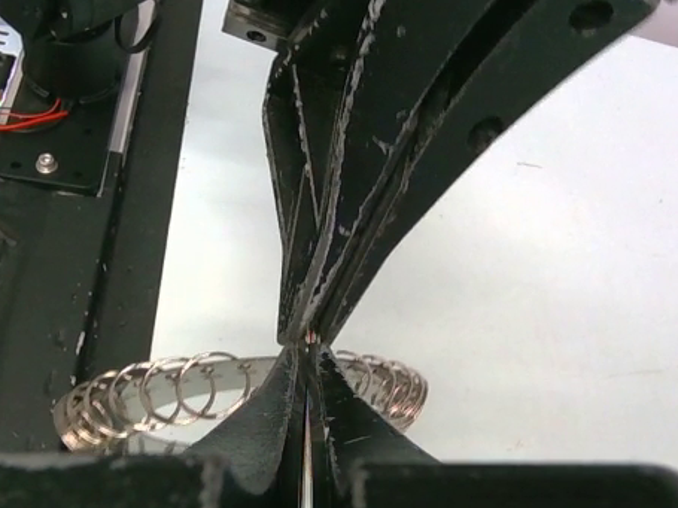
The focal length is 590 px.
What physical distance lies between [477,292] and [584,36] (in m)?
0.354

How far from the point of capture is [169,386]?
19.0 cm

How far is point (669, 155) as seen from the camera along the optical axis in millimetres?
618

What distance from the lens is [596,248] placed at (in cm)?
52.3

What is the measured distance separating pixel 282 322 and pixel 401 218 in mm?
48

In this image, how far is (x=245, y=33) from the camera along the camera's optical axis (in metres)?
0.176

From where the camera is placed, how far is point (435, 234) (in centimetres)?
47.9

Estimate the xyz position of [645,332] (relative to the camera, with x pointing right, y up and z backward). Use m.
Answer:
(0.255, -0.066, -0.489)

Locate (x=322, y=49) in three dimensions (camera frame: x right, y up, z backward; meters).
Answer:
(-0.005, 0.055, -0.160)

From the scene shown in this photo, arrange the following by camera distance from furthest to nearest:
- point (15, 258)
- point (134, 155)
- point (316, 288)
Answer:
point (134, 155)
point (15, 258)
point (316, 288)

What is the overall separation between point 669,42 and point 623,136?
26.6 centimetres

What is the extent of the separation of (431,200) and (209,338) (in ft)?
0.851

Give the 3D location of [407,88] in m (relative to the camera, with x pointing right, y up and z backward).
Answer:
(0.015, 0.037, -0.133)

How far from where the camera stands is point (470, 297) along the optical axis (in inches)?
17.97

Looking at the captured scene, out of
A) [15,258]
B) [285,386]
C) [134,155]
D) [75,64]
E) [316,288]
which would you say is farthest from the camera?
[134,155]

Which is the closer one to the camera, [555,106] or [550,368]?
[550,368]

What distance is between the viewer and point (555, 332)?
0.463 m

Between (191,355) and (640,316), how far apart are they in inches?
14.62

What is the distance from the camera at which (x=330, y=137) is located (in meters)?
0.163

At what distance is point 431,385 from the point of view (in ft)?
1.338

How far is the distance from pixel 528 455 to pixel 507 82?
338mm

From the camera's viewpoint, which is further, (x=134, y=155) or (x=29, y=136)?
(x=134, y=155)

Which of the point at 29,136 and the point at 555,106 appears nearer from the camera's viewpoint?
the point at 29,136
